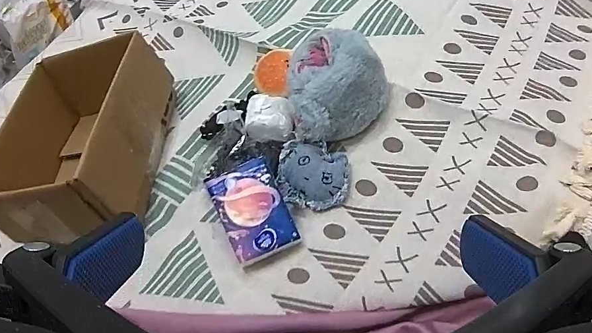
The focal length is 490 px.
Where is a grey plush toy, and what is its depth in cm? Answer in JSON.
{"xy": [336, 75], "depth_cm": 39.5}
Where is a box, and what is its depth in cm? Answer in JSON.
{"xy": [68, 117], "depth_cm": 55.4}
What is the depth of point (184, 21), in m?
0.606
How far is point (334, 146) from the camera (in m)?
0.428
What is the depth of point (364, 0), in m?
0.549
